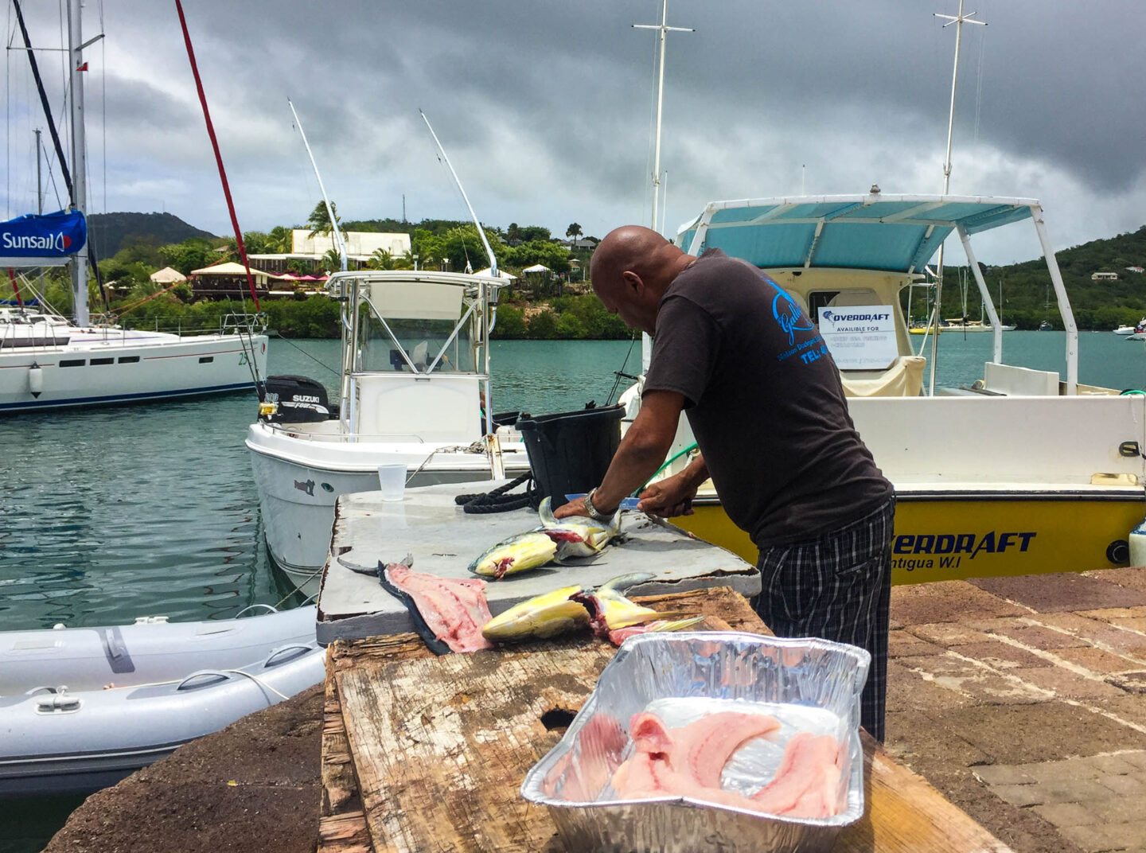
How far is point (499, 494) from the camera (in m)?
3.225
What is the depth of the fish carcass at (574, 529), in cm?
255.5
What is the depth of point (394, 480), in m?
3.510
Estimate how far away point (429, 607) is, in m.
2.031
